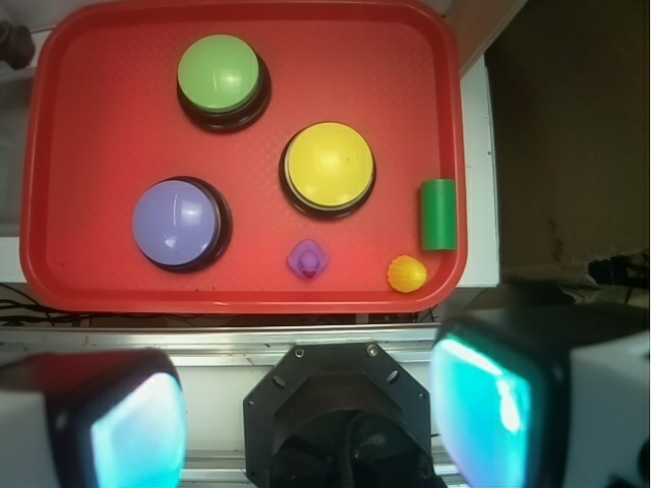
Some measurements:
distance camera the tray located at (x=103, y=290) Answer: ~0.300 m
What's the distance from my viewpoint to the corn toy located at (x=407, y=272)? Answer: ~0.297 m
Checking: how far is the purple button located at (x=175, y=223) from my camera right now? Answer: ~0.273 m
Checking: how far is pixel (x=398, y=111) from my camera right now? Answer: ~0.318 m
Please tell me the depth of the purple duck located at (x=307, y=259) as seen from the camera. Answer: ~0.285 m
